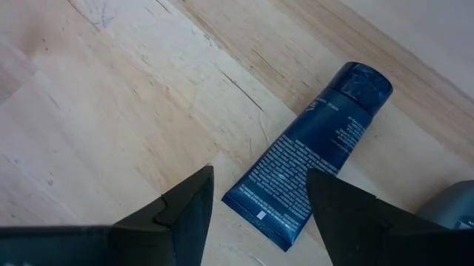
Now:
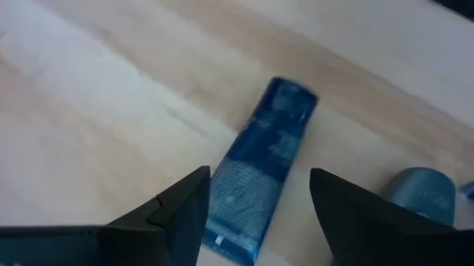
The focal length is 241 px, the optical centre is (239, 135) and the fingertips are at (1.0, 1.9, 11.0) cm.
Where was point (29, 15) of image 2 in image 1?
out of view
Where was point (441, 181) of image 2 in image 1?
out of view
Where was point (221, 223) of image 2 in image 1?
[265, 200]
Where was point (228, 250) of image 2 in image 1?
[269, 226]
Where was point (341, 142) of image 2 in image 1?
[400, 141]
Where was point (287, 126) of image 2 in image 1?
[356, 114]
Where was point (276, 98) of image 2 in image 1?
[349, 83]
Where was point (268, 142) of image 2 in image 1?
[335, 126]
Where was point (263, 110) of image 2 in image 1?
[333, 93]
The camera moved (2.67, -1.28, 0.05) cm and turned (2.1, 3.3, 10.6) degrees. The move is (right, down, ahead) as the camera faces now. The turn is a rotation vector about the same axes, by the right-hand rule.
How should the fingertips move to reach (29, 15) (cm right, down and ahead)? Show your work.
Match in image 1: out of view, so can't triangulate
Depth by eye ≈ 19.2 cm
Right of the camera ≈ -17.0 cm
Down from the camera ≈ -9.7 cm
From the fingertips = (right, down, depth) - fingertips = (-17.0, -9.7, 19.2) - (1.0, 1.9, 11.0) = (-18.0, -11.6, 8.2) cm
Between the fingers? no
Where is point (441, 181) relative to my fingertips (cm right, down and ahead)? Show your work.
Match in image 1: out of view, so can't triangulate
Depth by eye ≈ 13.4 cm
Right of the camera ≈ 11.4 cm
Down from the camera ≈ 2.6 cm
From the fingertips = (right, down, depth) - fingertips = (11.4, 2.6, 13.4) - (1.0, 1.9, 11.0) = (10.4, 0.7, 2.4) cm
Between the fingers? no
